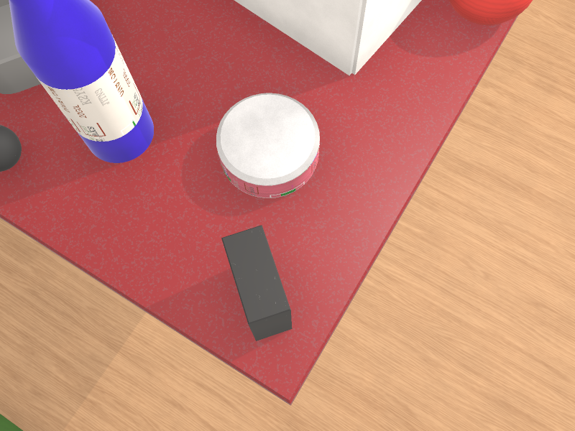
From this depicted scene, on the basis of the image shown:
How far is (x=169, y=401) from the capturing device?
108.5 centimetres

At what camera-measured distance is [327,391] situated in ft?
3.565

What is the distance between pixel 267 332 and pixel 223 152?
0.481ft

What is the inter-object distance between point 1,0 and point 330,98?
33.1 cm

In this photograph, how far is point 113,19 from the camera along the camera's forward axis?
0.555m

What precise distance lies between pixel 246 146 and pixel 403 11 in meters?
0.203

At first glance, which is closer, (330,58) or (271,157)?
(271,157)

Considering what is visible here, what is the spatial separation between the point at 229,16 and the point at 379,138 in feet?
0.625

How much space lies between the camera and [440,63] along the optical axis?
1.741ft

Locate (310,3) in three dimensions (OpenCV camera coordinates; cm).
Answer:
(1.9, -17.7, 48.1)

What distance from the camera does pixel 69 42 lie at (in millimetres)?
361

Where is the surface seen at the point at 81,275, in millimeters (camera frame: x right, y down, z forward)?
(-420, 122, 1174)

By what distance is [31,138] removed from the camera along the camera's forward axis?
510 millimetres

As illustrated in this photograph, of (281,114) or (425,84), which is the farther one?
(425,84)

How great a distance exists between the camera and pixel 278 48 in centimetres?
53.9

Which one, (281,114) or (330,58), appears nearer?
(281,114)

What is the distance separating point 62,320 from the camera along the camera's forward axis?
114.3 cm
